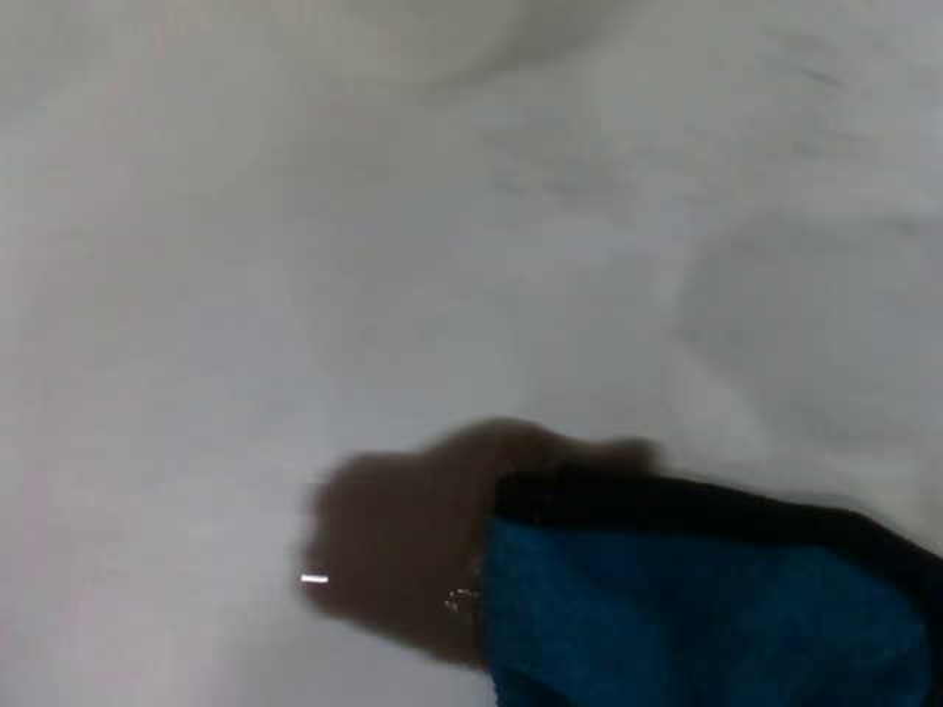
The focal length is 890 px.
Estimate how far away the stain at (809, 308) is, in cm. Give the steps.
True size ≈ 5.4 cm
Opposite edges: (809, 220), (809, 447)
Apparent size = 447 - 220 = 227 px
Depth = focal length × true size / apparent size = 890 × 5.4 / 227 = 21.2 cm
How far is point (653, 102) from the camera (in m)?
0.219
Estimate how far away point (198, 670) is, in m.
0.209
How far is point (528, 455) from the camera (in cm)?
21.0
